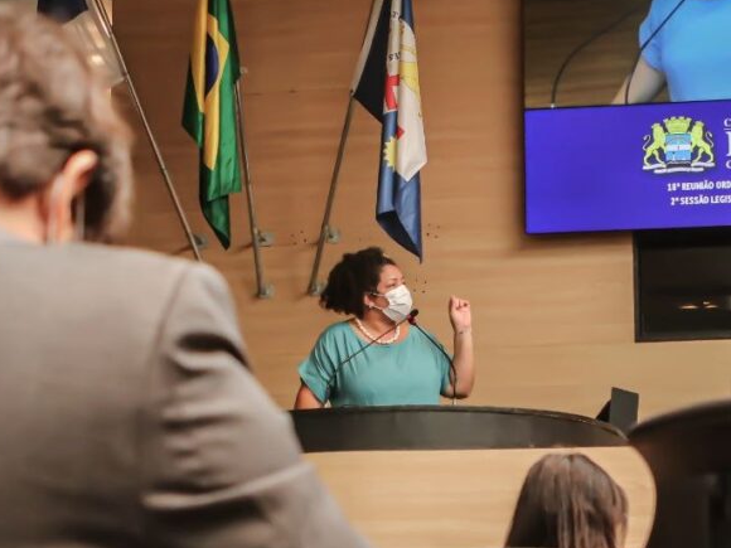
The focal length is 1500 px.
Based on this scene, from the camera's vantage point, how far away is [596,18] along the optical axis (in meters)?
7.61

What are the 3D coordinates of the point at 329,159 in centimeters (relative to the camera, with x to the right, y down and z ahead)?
(-19, -62, 811)

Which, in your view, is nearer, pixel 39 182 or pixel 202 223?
pixel 39 182

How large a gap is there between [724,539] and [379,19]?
6.25 meters

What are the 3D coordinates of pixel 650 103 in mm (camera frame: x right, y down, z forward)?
(1428, -851, 7463)

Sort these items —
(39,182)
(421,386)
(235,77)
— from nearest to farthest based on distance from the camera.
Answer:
(39,182), (421,386), (235,77)

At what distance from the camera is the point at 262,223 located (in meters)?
8.10

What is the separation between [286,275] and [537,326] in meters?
1.37

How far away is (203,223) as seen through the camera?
8.18 metres

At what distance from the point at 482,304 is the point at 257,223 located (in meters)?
1.30

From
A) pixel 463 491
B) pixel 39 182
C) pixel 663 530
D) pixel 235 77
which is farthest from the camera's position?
pixel 235 77

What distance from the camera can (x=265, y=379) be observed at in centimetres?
790

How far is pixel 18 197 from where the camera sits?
3.48 feet

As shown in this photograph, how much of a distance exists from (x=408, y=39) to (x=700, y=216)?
1.68 meters

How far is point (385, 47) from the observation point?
7.35 m

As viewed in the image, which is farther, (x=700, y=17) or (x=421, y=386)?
(x=700, y=17)

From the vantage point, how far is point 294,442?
0.92m

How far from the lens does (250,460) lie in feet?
2.81

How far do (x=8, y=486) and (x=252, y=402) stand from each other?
15 cm

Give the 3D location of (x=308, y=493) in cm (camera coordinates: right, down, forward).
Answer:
(-3, 13, 88)

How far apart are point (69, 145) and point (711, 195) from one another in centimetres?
660

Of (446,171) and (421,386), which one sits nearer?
(421,386)

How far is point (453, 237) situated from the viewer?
311 inches
